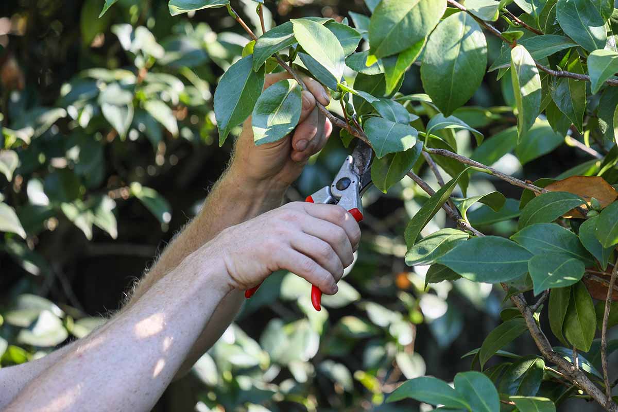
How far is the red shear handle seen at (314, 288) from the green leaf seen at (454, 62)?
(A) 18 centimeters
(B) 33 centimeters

(B) 33 centimeters

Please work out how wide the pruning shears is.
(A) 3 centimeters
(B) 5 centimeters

(B) 5 centimeters

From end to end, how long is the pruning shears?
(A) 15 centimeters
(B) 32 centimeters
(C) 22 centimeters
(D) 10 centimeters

(C) 22 centimeters

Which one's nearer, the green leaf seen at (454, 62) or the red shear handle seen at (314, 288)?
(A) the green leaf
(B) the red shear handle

(A) the green leaf

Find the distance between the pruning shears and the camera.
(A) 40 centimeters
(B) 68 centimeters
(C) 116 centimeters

(C) 116 centimeters

